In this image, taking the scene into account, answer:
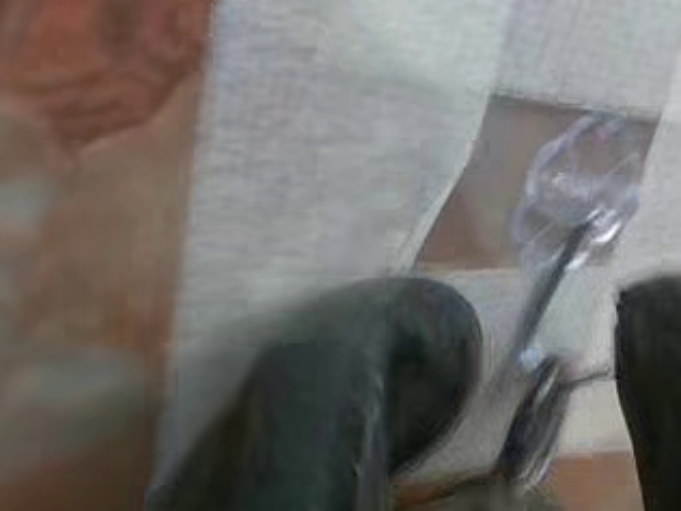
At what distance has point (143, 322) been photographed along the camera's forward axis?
9.2 centimetres

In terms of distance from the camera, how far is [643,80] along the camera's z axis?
0.120 m

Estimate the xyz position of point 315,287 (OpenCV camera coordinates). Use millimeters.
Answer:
(-3, 4, 97)

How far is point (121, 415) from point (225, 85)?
35 mm

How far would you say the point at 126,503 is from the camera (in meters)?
0.095

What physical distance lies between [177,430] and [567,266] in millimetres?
54

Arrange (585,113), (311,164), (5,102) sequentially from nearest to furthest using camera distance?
1. (5,102)
2. (311,164)
3. (585,113)

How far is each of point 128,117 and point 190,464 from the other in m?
0.033

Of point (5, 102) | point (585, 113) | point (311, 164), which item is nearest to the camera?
point (5, 102)

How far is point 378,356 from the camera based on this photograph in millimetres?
86

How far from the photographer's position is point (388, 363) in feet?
0.294

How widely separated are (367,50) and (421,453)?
5.3cm

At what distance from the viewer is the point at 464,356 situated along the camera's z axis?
110 millimetres

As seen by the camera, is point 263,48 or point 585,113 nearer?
point 263,48

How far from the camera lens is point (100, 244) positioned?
0.087 m

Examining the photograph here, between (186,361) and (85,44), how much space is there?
3.4 centimetres

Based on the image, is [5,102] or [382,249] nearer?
[5,102]

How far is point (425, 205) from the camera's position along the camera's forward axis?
105 millimetres

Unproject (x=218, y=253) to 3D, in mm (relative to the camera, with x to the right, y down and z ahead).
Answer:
(-12, 0, 92)

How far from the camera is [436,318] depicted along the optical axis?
103 mm

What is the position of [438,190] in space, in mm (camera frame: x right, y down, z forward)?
(12, -8, 106)
